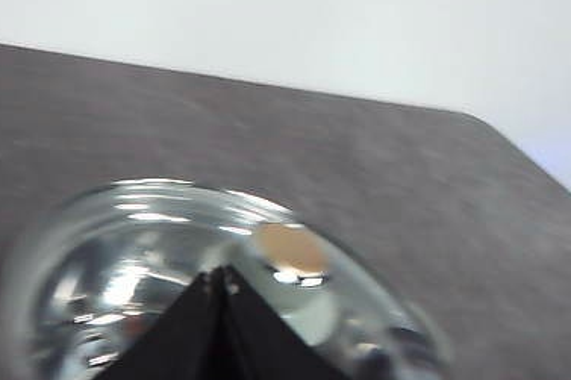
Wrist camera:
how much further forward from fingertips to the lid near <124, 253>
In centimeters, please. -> 21.6 cm
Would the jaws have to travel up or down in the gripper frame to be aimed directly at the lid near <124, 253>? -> down
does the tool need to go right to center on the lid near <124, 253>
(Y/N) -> N
